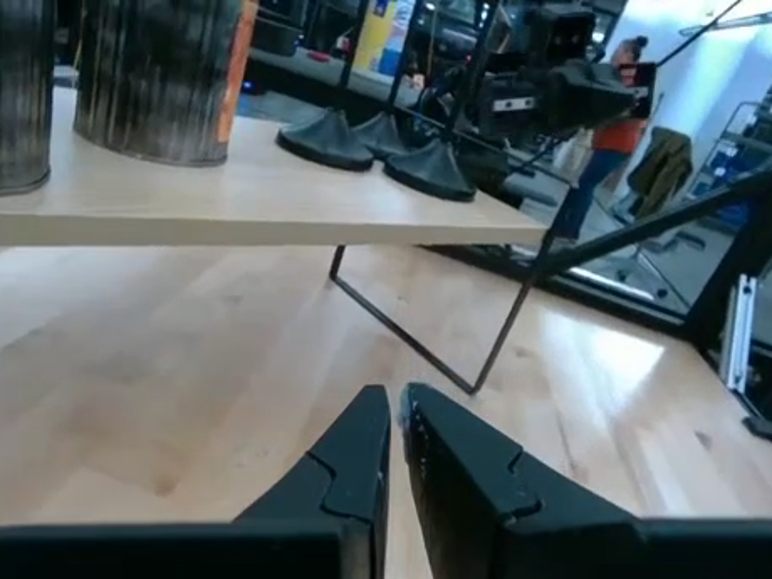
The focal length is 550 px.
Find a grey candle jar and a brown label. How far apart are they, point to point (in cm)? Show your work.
Grey candle jar: pixel (163, 52), depth ≈ 23.1 cm
Brown label: pixel (242, 42), depth ≈ 25.3 cm
Difference in the image plane ≈ 3.3 cm
Depth difference = 25.3 - 23.1 = 2.2 cm
Straight-line distance = sqrt(difference in the image plane^2 + depth difference^2) = sqrt(3.3^2 + 2.2^2) = 4.0 cm
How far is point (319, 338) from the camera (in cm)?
44.6
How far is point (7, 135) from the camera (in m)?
0.169
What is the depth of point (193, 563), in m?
0.035
